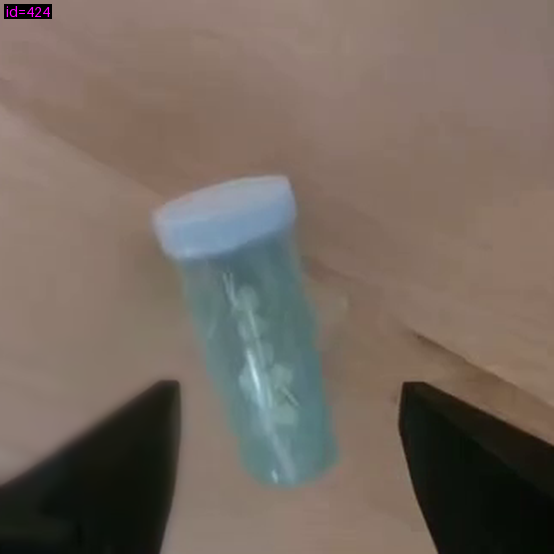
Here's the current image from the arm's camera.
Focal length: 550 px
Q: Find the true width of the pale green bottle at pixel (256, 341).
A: 28 mm
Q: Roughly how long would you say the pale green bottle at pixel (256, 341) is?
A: 76 mm
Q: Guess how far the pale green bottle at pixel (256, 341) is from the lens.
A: 121 mm
